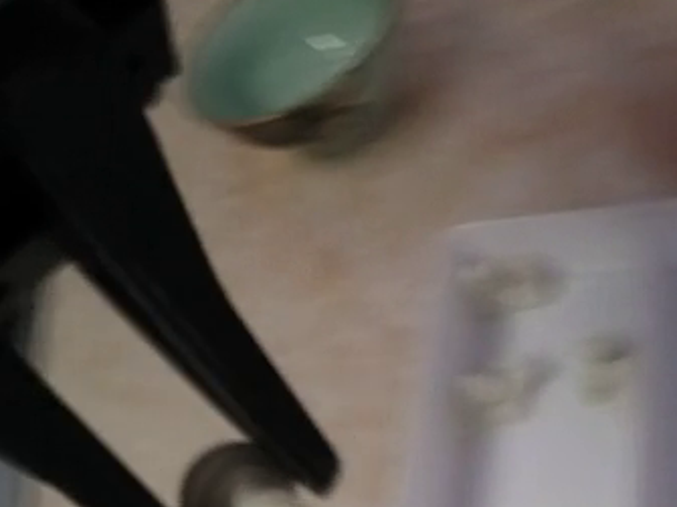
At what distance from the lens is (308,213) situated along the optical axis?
1.663 ft

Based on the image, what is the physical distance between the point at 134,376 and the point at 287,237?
0.101 m

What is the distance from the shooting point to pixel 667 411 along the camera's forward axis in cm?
34.9

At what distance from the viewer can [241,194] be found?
0.542m

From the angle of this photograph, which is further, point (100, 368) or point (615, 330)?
point (100, 368)

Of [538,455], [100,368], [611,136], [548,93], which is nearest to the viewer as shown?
[538,455]

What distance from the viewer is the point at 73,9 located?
0.161 meters

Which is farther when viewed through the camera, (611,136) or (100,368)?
(100,368)

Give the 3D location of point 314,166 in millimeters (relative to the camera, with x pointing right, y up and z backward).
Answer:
(-12, 44, -527)

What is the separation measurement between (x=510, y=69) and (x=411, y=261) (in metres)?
0.118

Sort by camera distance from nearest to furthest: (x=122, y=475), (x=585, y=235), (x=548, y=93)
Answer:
(x=122, y=475) < (x=585, y=235) < (x=548, y=93)

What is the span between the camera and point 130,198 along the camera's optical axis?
157 millimetres

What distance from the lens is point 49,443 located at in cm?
14.8

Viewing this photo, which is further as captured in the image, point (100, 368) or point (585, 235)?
point (100, 368)

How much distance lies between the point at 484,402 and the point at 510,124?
0.152m

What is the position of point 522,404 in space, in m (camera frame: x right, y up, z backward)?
(0.069, -0.057, -0.378)

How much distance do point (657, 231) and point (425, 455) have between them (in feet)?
0.401

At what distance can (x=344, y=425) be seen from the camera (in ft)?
1.371

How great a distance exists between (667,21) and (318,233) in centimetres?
19.6

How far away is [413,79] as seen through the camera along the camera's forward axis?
0.533 m

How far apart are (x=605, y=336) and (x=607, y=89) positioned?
0.451 feet

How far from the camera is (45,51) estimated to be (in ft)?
0.512

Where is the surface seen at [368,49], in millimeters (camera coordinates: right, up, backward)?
(13, 90, -454)
